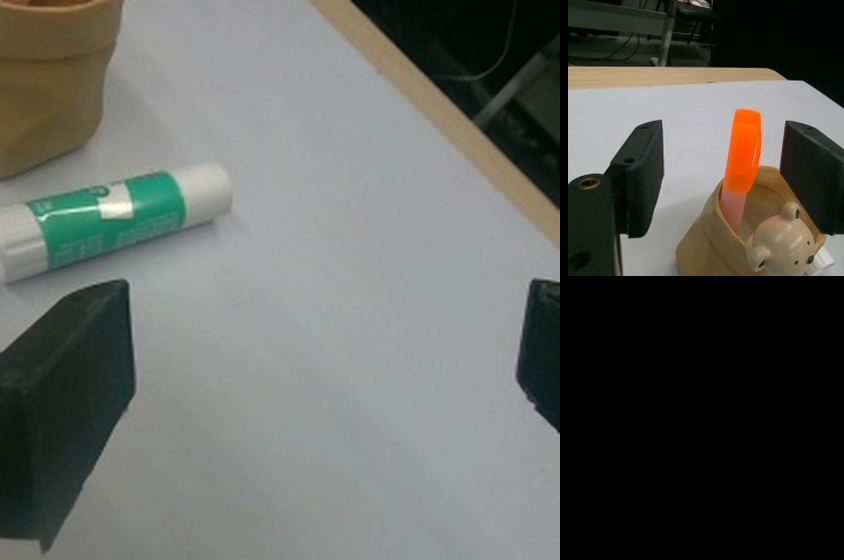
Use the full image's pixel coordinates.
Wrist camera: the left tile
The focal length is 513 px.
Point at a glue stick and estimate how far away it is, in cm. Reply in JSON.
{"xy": [102, 220], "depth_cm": 18.3}
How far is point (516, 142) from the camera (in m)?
1.824
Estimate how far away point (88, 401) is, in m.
0.080
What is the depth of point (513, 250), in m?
0.332
